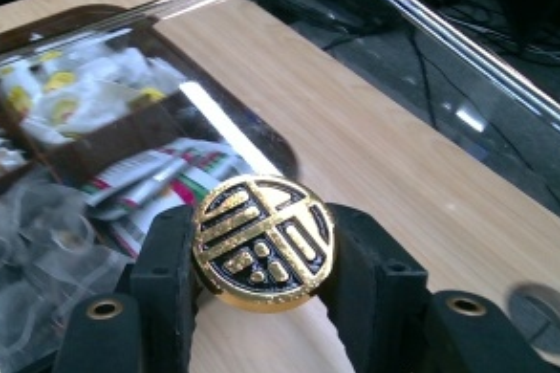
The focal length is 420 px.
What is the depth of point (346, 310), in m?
0.084
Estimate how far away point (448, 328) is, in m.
0.062
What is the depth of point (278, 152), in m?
0.267
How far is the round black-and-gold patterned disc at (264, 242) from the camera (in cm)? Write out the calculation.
Real size: about 3.1 cm
Opposite edges: (264, 176), (264, 310)
Apparent size = 310 - 176 = 134 px
Distance = focal length * real size / apparent size = 420 * 3.1 / 134 = 9.7 cm
